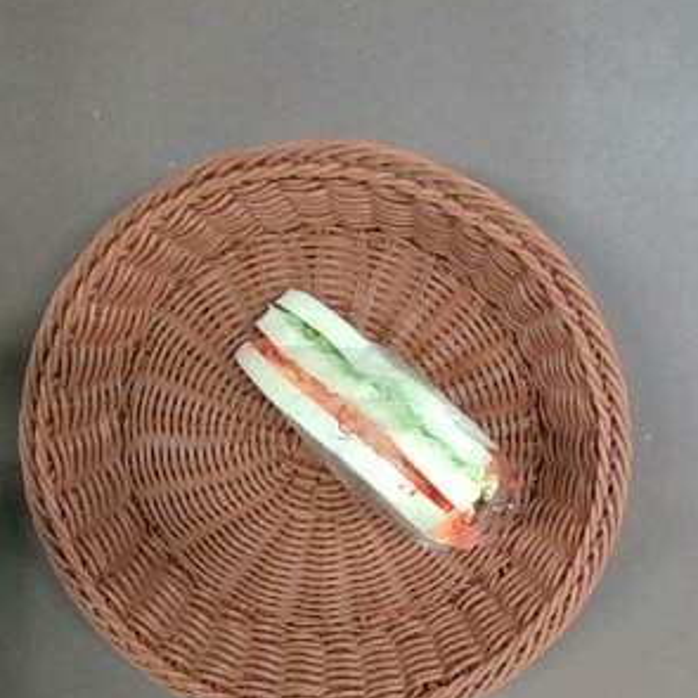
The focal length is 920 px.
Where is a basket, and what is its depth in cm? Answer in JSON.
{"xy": [128, 561], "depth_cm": 48.5}
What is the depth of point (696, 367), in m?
0.480
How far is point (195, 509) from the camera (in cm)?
49.6
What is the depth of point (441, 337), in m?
0.462
